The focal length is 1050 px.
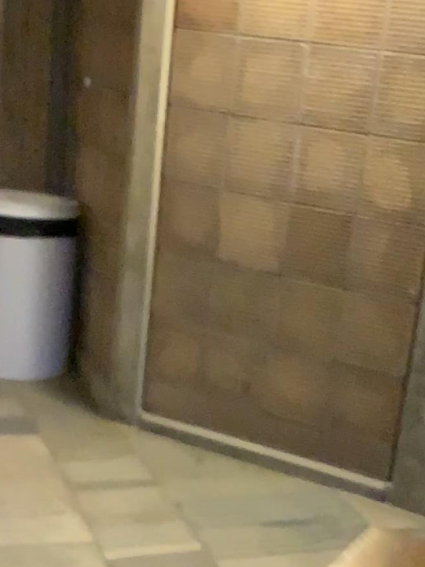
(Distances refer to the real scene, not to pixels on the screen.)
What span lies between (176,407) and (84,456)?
0.43m

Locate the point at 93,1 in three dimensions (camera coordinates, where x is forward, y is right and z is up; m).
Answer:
(4.59, -0.50, 1.18)

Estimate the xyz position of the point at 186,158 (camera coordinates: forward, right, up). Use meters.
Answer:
(3.74, -0.09, 0.43)

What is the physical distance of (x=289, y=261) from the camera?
359 cm

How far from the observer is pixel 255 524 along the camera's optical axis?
128 inches

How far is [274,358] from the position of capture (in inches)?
145

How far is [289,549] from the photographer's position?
3.10 m

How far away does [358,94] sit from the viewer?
3388 mm

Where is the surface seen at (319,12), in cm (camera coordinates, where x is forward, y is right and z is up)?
(342, 34, 86)

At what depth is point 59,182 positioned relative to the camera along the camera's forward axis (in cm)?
485

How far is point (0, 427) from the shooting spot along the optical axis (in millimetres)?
3875

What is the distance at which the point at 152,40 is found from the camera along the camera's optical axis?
371 centimetres

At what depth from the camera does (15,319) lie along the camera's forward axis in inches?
171
